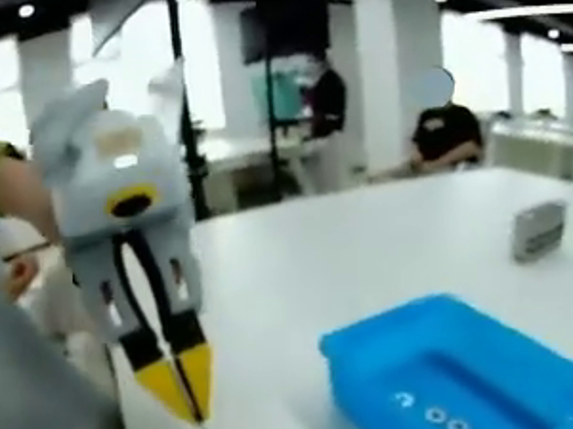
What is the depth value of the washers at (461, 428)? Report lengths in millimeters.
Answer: 223 millimeters from the camera.
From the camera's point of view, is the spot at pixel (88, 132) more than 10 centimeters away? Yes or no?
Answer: yes
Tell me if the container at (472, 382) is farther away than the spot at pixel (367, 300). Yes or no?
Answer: no
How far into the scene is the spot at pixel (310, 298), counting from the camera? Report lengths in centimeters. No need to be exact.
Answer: About 44 centimeters from the camera.
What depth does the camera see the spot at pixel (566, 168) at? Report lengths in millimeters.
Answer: Estimated at 2926 millimeters.
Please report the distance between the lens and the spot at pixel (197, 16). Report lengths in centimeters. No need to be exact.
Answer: Looks like 388 centimeters.
